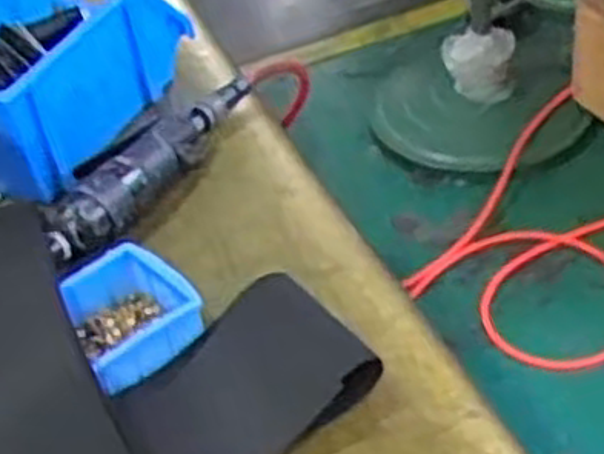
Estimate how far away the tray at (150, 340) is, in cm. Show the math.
Opposite edges: (91, 364), (203, 299)
Real size ≈ 8.9 cm
Size in the image = √((203 - 91)² + (364 - 299)²) = 129 px
Focal length ≈ 1080 px
Depth = focal length × real size / size in the image = 1080 × 8.9 / 129 = 74.5 cm
